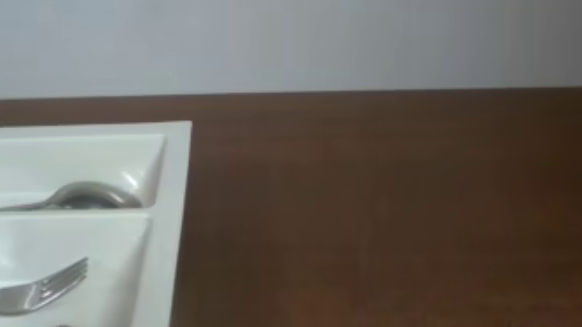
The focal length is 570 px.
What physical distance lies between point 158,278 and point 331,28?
1.271ft

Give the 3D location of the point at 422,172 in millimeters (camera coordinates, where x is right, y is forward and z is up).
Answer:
(107, 487, -7)

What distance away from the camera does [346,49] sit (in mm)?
614

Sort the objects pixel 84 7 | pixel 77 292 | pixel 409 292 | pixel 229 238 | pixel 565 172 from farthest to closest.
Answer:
1. pixel 84 7
2. pixel 565 172
3. pixel 229 238
4. pixel 409 292
5. pixel 77 292

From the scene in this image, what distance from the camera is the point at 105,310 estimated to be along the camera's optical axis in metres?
0.327

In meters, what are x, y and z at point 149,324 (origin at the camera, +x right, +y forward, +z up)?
(-0.067, 0.261, -0.076)

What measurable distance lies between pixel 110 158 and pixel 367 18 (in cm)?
31.3

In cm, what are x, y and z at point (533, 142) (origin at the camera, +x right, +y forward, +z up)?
(21.6, 53.9, 1.9)

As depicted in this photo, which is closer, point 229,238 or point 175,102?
point 229,238

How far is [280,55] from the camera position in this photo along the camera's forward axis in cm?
60.9

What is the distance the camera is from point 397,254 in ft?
1.283

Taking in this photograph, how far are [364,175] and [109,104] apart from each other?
11.30 inches

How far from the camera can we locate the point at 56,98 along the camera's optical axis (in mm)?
600

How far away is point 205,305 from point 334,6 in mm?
363

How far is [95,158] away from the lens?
16.87 inches

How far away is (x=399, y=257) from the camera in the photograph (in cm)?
38.9

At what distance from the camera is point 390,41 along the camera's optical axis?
614 mm

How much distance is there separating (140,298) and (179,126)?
0.190m

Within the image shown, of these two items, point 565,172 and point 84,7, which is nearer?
point 565,172

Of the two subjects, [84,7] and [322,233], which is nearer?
[322,233]

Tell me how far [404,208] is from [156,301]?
226 mm

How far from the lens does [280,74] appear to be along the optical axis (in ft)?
2.034

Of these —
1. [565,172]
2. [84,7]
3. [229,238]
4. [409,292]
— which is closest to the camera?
[409,292]
